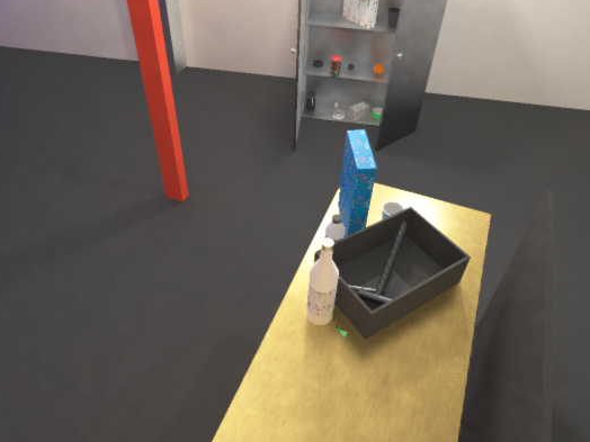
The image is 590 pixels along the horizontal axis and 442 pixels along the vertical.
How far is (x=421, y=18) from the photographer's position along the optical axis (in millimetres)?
2638

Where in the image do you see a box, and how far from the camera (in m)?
(356, 181), 1.437 m

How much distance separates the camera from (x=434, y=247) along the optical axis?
5.101 feet

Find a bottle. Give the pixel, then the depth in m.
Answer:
[322,286], 1.274 m

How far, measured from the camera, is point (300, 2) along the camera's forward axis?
2.454 meters

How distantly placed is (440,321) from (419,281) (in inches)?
5.80

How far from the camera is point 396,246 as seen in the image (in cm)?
150.8

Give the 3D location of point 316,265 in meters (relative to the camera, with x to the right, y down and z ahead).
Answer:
(0.057, 0.115, 1.263)

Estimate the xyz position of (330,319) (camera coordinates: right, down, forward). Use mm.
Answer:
(102, 282, 1406)

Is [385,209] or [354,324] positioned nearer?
[354,324]

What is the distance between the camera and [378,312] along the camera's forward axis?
1299mm

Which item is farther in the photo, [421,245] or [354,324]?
[421,245]

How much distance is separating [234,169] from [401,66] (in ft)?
3.652

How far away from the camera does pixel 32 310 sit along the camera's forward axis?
218.8 cm

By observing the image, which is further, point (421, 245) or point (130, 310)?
point (130, 310)

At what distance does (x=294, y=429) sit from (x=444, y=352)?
0.462 m

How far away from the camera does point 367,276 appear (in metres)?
1.526

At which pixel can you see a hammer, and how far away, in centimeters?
(385,273), 146.5 centimeters

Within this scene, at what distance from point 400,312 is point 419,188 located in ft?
5.269

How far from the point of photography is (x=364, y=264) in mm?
1558
